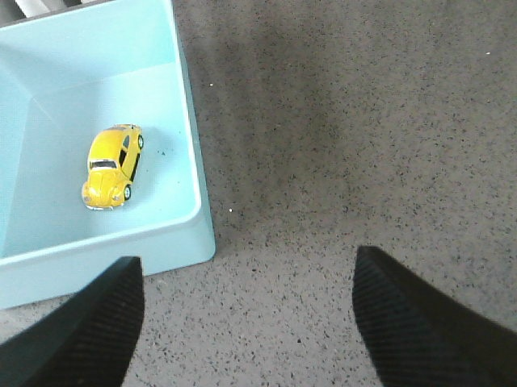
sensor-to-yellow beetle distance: 42.2 cm
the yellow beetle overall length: 9.8 cm
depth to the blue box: 52.7 cm
